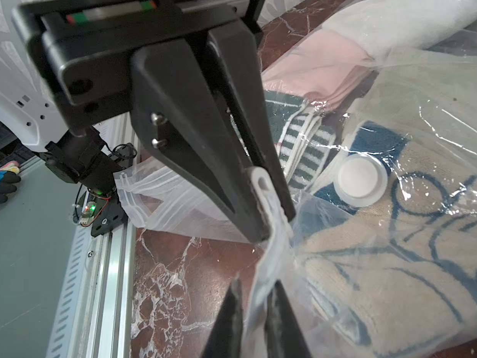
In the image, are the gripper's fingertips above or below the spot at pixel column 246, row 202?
Below.
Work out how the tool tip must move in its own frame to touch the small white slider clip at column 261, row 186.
Right: 0.2 cm / up: 2.3 cm / forward: 2.8 cm.
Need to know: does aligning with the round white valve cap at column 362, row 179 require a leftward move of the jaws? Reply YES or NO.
NO.
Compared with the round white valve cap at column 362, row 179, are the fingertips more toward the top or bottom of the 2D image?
Bottom.
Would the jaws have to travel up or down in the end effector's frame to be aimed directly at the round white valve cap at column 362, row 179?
Down.
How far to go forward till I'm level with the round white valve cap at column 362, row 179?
About 15.9 cm.
